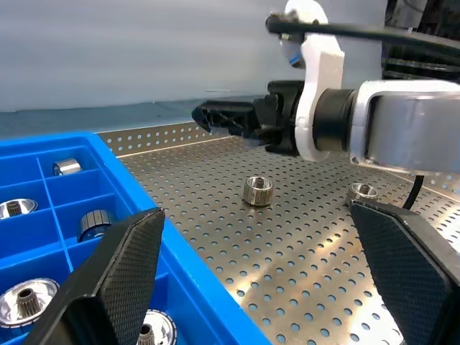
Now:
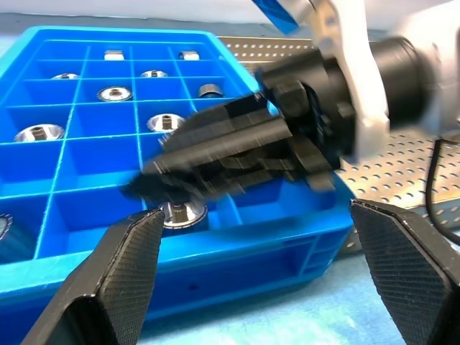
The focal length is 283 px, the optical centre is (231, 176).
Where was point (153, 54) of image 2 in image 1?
[16, 173]
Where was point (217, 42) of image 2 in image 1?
[99, 144]
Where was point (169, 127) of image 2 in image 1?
[34, 308]
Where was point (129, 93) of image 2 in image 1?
out of view
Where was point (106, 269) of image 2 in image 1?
on the gripper
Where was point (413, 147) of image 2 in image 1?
[336, 222]
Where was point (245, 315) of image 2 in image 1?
out of view
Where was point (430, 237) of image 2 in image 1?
on the gripper
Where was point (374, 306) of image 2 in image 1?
out of view
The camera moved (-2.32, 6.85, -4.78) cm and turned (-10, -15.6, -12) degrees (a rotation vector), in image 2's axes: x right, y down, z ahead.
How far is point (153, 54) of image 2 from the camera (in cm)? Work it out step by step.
Match in image 1: (16, 173)
Lens distortion: small
With the camera's turn undone = (16, 173) rotated by (10, 15.6, 12) degrees = (124, 95)
Shift in y = 95 - 54 = 41 px
Pixels from centre = 95 - 176 = -81 px
Depth = (focal length * move down - pixels from centre * move ahead) / shift = (283 * 6.85 - (-81) * (-4.78)) / 41 = (1938.55 - 387.18) / 41 = 1551.37 / 41 = 37.8 cm
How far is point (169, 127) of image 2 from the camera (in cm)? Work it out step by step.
Match in image 1: (34, 308)
Lens distortion: small
With the camera's turn undone = (34, 308) rotated by (10, 15.6, 12) degrees = (125, 211)
Shift in y = 211 - 127 = 84 px
Pixels from centre = 211 - 176 = 35 px
Depth = (focal length * move down - pixels from centre * move ahead) / shift = (283 * 6.85 - 35 * (-4.78)) / 84 = (1938.55 - (-167.3)) / 84 = 2105.85 / 84 = 25.1 cm
